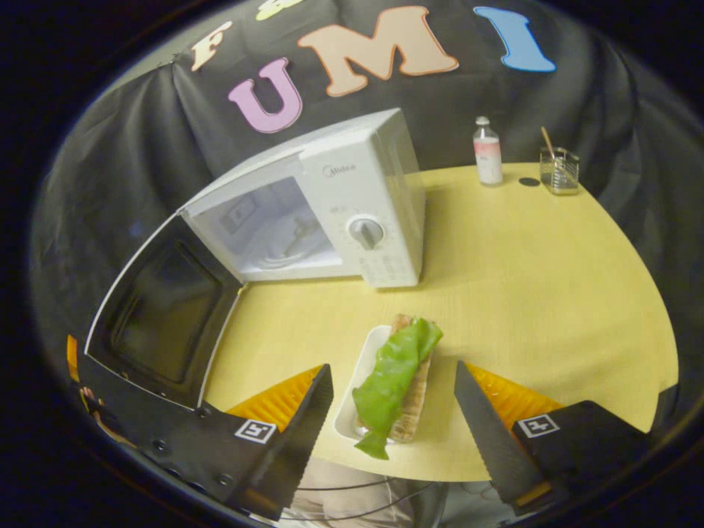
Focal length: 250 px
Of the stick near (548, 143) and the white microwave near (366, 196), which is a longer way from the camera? The stick.
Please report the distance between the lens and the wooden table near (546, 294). About 238 millimeters.
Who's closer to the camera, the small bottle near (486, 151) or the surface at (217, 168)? The small bottle near (486, 151).
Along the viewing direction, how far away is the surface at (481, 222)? About 392 millimeters.
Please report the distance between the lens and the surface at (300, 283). About 449 millimeters.
